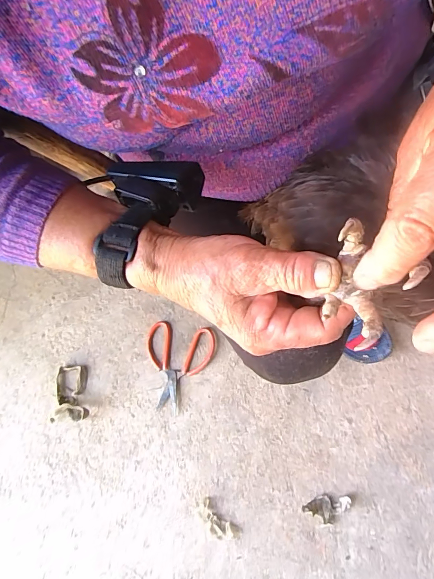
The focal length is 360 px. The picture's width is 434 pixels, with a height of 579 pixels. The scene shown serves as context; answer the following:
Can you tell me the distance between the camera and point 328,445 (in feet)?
2.197

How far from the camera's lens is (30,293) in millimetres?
813

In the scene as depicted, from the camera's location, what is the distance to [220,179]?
306 mm

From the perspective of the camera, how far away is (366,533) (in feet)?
2.058

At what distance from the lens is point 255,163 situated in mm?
287

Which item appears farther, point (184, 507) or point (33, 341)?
point (33, 341)

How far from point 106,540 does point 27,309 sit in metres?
0.463

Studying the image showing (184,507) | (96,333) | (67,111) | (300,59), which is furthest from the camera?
(96,333)

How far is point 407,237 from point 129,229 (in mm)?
169

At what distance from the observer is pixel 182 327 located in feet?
2.476

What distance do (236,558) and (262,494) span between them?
10.3 cm

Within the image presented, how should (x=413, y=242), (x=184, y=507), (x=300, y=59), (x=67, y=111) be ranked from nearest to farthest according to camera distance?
1. (x=413, y=242)
2. (x=300, y=59)
3. (x=67, y=111)
4. (x=184, y=507)

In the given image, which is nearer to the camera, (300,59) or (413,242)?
(413,242)

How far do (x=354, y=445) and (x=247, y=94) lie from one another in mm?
657

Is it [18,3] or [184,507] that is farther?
[184,507]

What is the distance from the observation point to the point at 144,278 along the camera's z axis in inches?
9.28

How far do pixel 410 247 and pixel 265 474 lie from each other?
2.066 feet

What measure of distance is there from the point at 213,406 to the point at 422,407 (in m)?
0.386

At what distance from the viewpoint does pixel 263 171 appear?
296 millimetres

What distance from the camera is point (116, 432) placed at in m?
0.720

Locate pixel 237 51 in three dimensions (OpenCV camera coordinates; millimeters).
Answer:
(11, -123, 172)

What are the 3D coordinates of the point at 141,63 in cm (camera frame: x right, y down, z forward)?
(-3.9, -11.6, 17.4)

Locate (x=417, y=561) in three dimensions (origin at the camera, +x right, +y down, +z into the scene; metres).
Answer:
(0.326, 0.437, 0.608)
